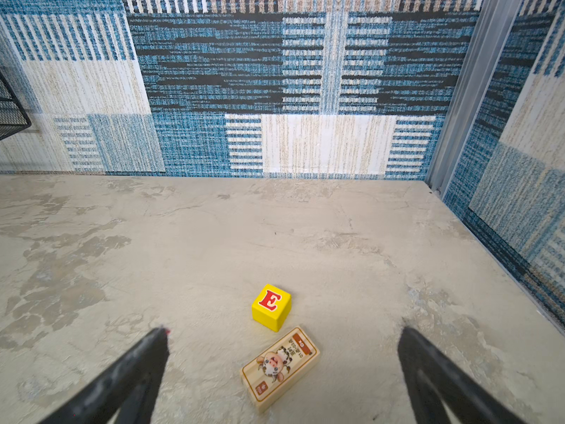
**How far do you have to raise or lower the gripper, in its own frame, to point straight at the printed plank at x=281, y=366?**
down by 9.8 centimetres

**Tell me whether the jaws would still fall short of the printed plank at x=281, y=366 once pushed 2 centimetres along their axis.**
yes

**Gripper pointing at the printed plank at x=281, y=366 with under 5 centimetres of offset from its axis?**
no

